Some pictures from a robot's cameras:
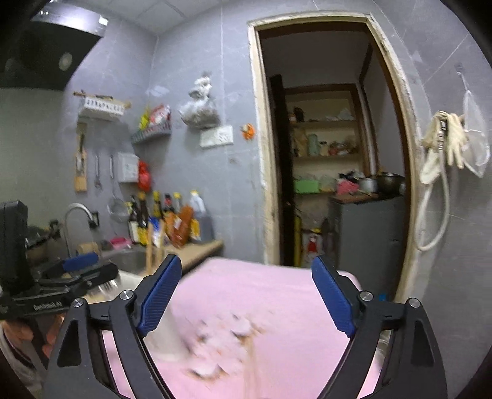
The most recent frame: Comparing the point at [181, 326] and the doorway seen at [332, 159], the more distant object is the doorway seen at [332, 159].
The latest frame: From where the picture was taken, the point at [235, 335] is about 11 inches away.
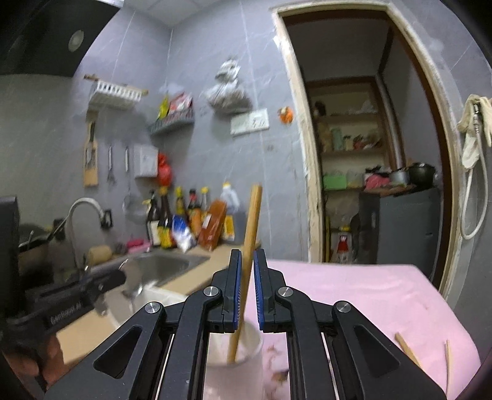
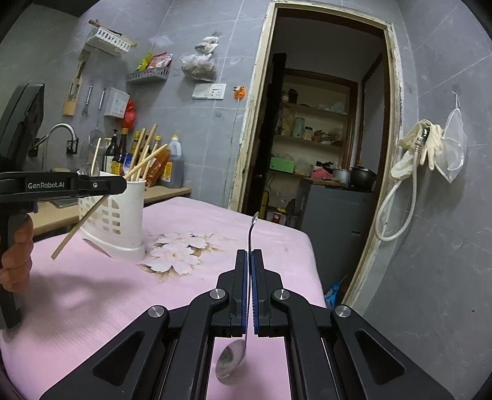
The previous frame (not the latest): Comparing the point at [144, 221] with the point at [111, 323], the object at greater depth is the point at [144, 221].
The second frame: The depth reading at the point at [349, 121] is 65 inches.
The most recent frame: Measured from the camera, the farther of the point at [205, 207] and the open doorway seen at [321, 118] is the open doorway seen at [321, 118].
